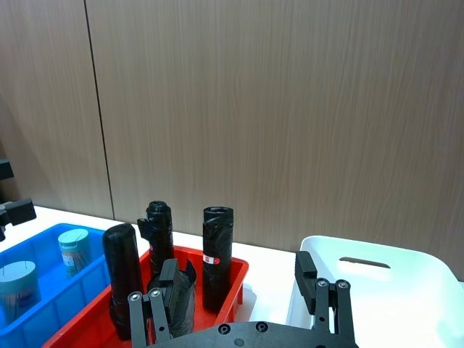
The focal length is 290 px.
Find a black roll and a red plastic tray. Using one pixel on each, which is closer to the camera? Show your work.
Black roll: pixel (218, 224), depth ≈ 41.0 cm
Red plastic tray: pixel (90, 329), depth ≈ 36.2 cm
Comparison: 36.2 < 41.0
Closer: red plastic tray
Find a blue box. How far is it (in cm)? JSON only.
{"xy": [65, 295], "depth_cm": 39.8}
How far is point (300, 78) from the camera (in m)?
0.51
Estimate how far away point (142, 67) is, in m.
0.59
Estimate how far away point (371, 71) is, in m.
0.47
